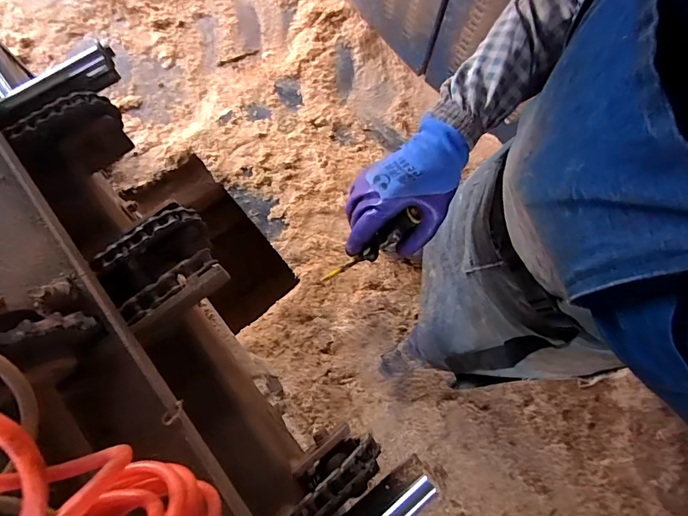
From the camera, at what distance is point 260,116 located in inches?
61.13

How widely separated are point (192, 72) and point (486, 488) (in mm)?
1851

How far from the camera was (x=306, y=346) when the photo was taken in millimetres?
1296

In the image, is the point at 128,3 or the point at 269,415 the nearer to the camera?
the point at 269,415

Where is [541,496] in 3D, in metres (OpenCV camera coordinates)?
(0.604, 0.731, 1.231)

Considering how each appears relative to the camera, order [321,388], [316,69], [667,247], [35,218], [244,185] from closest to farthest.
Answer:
[667,247]
[35,218]
[321,388]
[244,185]
[316,69]

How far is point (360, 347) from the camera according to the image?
132.5cm

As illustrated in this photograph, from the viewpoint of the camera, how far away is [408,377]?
1315 mm

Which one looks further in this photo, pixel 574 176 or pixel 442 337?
pixel 442 337

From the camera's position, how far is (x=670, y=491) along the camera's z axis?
1.26 m

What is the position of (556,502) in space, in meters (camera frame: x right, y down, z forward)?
(0.651, 0.748, 1.227)

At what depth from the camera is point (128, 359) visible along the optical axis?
466mm

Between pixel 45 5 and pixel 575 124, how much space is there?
2.31 m

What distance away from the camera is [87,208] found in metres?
0.58

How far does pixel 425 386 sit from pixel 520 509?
0.45m

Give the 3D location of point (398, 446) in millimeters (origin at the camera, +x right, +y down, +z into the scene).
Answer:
(165, 575, 1225)

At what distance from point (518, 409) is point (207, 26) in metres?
1.94

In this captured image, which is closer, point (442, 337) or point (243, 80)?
point (442, 337)

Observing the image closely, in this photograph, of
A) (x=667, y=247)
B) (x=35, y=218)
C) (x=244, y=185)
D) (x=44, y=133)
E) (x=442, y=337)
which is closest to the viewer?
(x=667, y=247)

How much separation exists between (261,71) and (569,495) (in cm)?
186.7

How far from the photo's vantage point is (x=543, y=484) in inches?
48.94

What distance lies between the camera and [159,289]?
496 mm

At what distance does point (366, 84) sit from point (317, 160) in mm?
403
